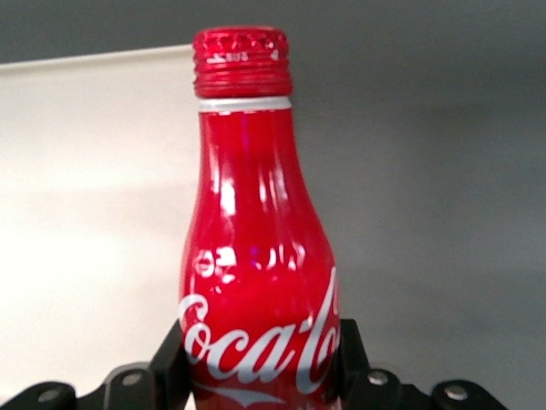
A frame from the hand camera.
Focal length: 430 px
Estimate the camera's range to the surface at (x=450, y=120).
Its depth is about 26.0 centimeters.

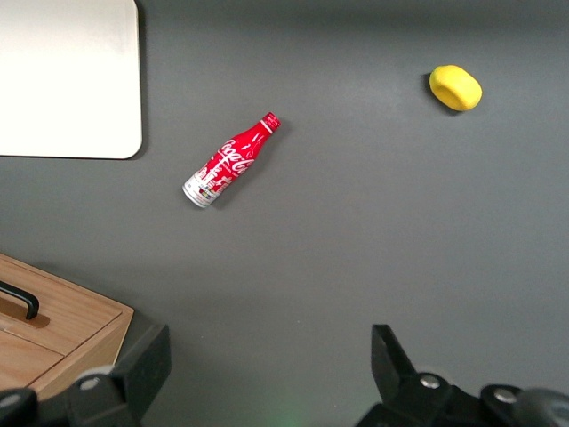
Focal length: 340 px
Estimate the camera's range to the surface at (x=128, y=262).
Its depth is about 61.4 centimeters.

